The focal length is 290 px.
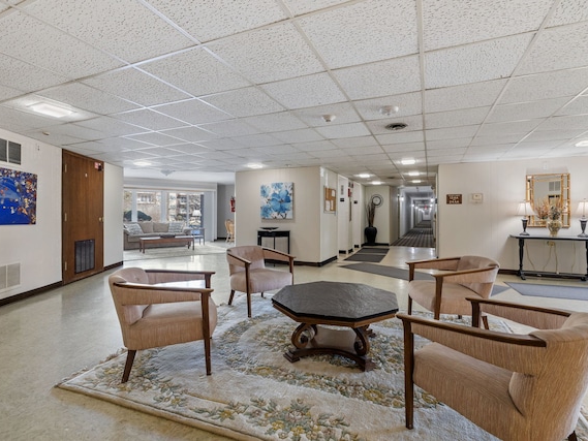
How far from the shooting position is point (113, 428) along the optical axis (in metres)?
1.78

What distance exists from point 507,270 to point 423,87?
533 centimetres

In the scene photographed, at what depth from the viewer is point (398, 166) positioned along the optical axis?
286 inches

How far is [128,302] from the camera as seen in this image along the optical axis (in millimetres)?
2217

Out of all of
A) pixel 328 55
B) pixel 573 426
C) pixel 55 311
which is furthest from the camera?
pixel 55 311

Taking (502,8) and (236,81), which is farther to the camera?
(236,81)

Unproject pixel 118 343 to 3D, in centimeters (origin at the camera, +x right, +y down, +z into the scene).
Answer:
(-171, 120, 296)

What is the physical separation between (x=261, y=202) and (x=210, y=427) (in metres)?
6.45

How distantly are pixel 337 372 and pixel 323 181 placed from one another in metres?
5.65

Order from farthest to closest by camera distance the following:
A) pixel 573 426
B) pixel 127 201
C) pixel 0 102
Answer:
1. pixel 127 201
2. pixel 0 102
3. pixel 573 426

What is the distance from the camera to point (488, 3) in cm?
164

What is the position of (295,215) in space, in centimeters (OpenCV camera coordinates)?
(4, -13, 762)

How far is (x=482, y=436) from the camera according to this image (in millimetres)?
1617

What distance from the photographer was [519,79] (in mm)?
2519

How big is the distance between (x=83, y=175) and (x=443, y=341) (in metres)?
6.86

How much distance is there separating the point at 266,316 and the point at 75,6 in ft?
10.4

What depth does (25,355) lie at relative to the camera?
2724mm

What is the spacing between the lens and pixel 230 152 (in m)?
5.74

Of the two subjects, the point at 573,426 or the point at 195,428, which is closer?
the point at 573,426

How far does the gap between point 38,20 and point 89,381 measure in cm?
247

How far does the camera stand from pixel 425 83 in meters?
2.67

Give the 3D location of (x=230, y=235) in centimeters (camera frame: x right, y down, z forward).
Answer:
(-277, 69, 1322)

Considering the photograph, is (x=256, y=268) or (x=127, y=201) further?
(x=127, y=201)
